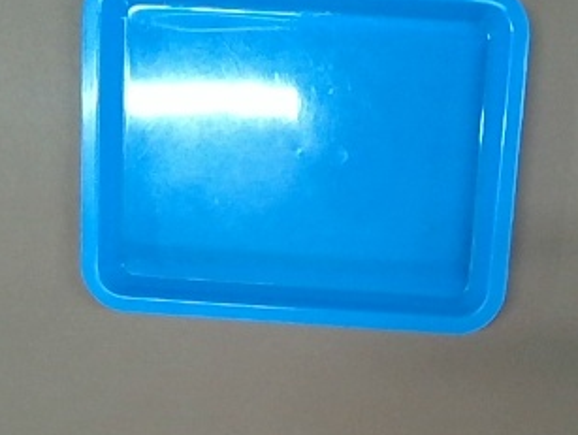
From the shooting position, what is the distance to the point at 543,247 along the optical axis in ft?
1.885

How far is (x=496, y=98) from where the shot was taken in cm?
55.4

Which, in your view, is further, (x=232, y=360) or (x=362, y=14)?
(x=232, y=360)

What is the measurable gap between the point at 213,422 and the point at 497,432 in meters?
0.240

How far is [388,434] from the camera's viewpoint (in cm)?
60.0

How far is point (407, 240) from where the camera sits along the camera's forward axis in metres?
0.584

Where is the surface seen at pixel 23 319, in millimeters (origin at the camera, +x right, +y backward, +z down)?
(-220, -623, 86)

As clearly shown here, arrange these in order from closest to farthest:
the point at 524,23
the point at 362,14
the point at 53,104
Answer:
the point at 524,23 < the point at 362,14 < the point at 53,104

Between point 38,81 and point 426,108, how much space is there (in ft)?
1.011

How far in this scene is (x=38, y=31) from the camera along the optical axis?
1.970 ft

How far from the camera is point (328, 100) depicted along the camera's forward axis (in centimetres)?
58.1

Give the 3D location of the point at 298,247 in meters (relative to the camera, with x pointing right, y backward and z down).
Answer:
(0.009, -0.594, 0.025)

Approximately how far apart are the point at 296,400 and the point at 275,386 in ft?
0.068

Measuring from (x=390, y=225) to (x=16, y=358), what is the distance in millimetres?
334

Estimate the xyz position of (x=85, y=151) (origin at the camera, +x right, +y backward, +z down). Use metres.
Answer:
(-0.156, -0.585, -0.050)

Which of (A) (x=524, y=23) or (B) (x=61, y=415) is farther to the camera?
(B) (x=61, y=415)

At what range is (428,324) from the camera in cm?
56.1

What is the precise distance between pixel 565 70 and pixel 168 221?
337 mm

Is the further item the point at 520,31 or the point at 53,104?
the point at 53,104

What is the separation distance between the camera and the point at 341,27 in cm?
57.4

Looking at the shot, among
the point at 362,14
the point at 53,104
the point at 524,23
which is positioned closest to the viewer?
the point at 524,23

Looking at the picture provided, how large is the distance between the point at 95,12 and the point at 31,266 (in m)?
0.211

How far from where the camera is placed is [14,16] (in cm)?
60.1
